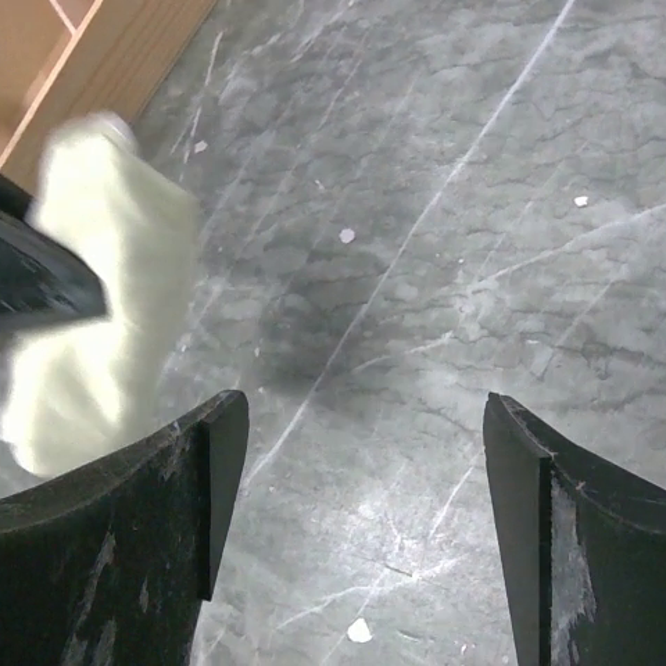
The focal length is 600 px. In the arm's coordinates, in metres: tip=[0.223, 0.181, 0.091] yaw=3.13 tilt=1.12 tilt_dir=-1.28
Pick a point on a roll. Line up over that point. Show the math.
Roll: at (131, 278)
Where the gripper would land: (492, 414)
Gap right in the image ≈ -0.072 m
Gap up in the image ≈ 0.038 m
Image right, in the arm's axes = (cos(yaw), sin(yaw)) = (cos(3.13), sin(3.13)) = (-1.000, 0.012)
Image up, in the arm's axes = (-sin(yaw), cos(yaw)) = (-0.012, -1.000)
Move = gap right × image right + gap up × image up = -0.072 × (-1.000, 0.012) + 0.038 × (-0.012, -1.000) = (0.072, -0.039) m
Goal = tip + move = (0.223, 0.181) + (0.072, -0.039) = (0.295, 0.142) m
Length of the move = √(0.072² + (-0.039)²) = 0.082 m
Already lined up (within 0.02 m)? 0.082 ≥ 0.02, so no
